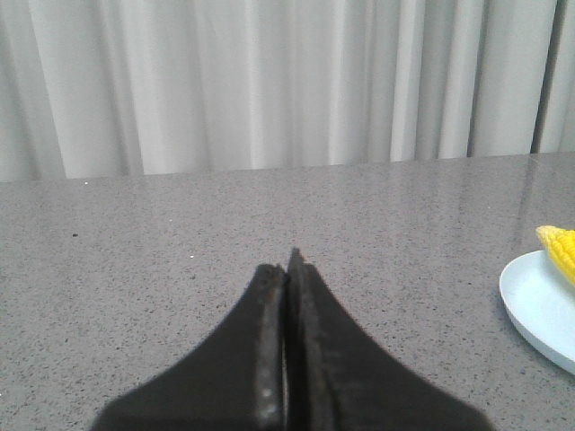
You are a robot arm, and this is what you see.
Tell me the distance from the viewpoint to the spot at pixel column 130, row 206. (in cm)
62.8
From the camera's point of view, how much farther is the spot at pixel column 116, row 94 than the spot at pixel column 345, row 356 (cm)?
64.7
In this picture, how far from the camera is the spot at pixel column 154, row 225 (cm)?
56.8
